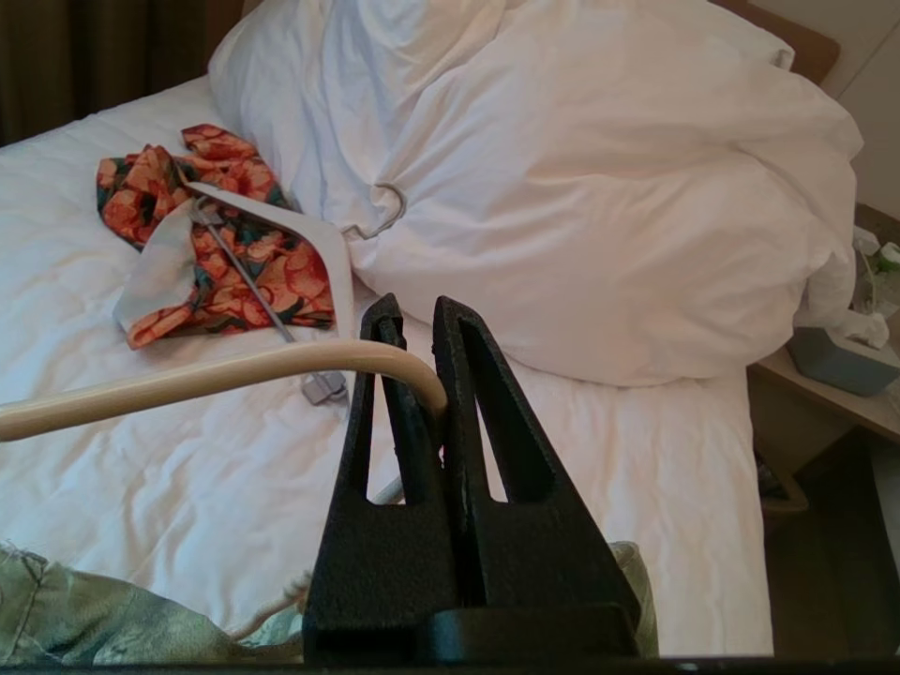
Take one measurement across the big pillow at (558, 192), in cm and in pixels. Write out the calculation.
Real size ≈ 90.1 cm
Edges: (291, 192), (854, 192)
Size in the image = 854 - 291 = 563 px
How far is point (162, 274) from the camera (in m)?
0.746
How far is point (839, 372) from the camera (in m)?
1.196
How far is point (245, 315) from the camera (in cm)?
75.7
